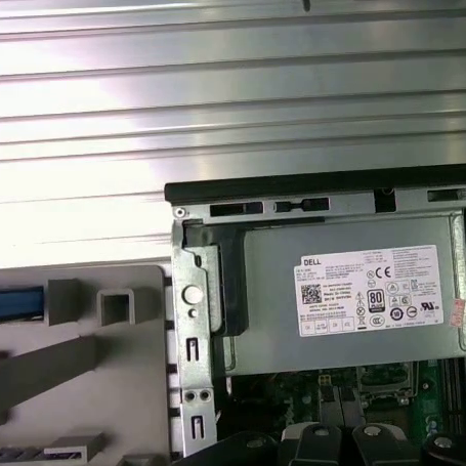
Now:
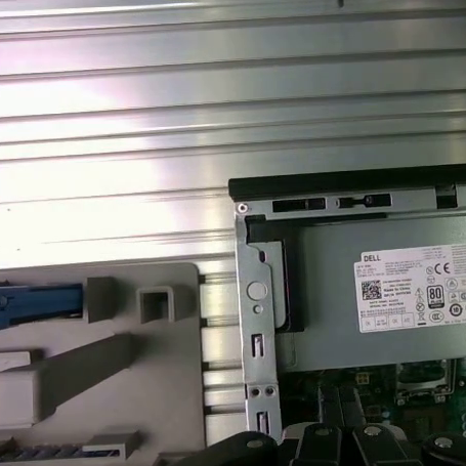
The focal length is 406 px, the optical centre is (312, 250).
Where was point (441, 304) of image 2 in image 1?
[382, 308]
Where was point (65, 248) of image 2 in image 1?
[30, 250]
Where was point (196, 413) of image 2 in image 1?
[160, 415]
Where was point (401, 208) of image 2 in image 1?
[340, 212]
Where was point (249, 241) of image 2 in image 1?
[185, 245]
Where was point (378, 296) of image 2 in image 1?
[318, 300]
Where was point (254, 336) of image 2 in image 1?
[189, 340]
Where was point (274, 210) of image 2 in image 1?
[212, 214]
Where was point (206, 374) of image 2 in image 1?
[171, 376]
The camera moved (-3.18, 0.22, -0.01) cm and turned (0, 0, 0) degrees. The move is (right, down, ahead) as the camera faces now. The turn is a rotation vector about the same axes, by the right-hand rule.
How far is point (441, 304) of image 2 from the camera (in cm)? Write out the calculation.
In image 1: (382, 308)
Lens distortion: small
Corrected for the turn = (382, 308) rotated by (0, 0, 0) degrees = (382, 308)
Shift in x = 382 - 441 = -59 px
Pixels from centre = 382 - 312 = 70 px
Depth = (focal length · move right - pixels from centre · move ahead) / shift = (406 · (-3.18) - 70 · (-0.01)) / (-59) = (-1291.08 - (-0.7)) / (-59) = -1290.38 / (-59) = 21.9 cm
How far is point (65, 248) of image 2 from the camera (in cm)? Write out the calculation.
In image 1: (30, 250)
Lens distortion: small
Corrected for the turn = (30, 250) rotated by (0, 0, 0) degrees = (30, 250)
Shift in x = 30 - 65 = -35 px
Pixels from centre = 30 - 312 = -282 px
Depth = (focal length · move right - pixels from centre · move ahead) / shift = (406 · (-3.18) - (-282) · (-0.01)) / (-35) = (-1291.08 - 2.82) / (-35) = -1293.9 / (-35) = 37.0 cm
